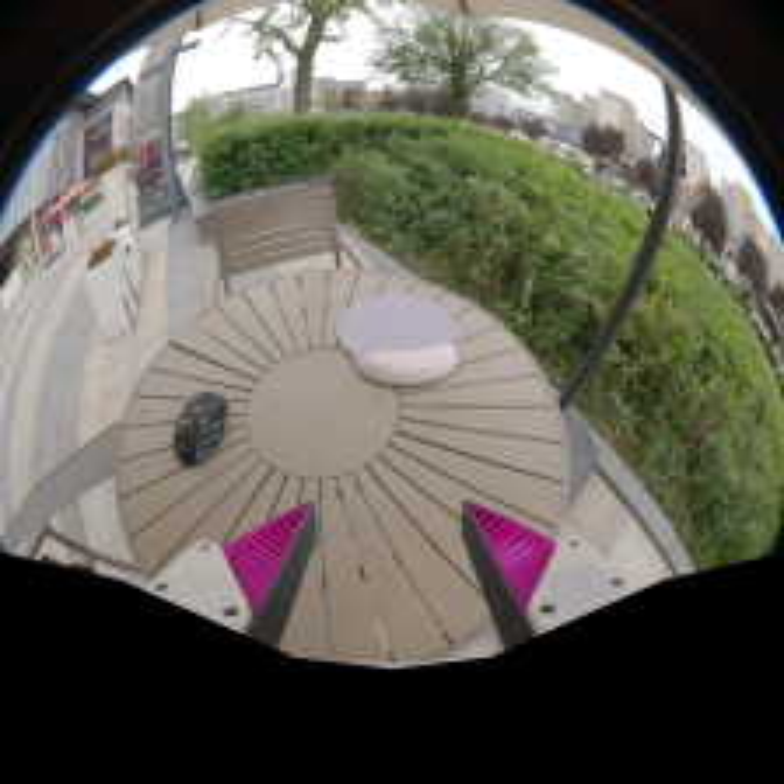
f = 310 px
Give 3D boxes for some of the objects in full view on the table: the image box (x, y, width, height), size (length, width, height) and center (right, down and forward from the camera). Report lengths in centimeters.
1. purple mouse pad: [336, 294, 122, 91]; [23.8, 22.2, 2.7]; [1.2, -11.2, 56.3] cm

